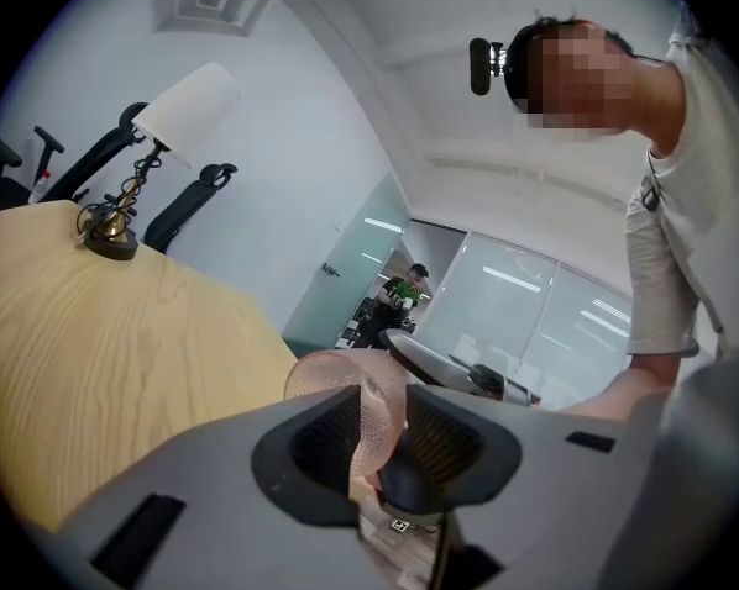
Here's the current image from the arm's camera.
**Tell me which of the point at column 467, row 291 and the point at column 425, row 188 is more distant from the lens.**
the point at column 425, row 188

**Who is nearer to the camera, the point at column 357, row 186 or the point at column 265, row 236?**
the point at column 265, row 236

**What's the depth of the point at column 331, row 196 in this frame? I need it in centimetres.**
about 162cm

**What's the depth of the point at column 492, row 151 in this frame? I need it in centimetres.**
about 177cm

**i need the depth for the point at column 392, row 132
I need it in centimetres.**
about 185cm

**Measure how far the point at column 425, row 188 and the point at column 265, row 236 are from each other. I need it in centimetres.**
about 240cm

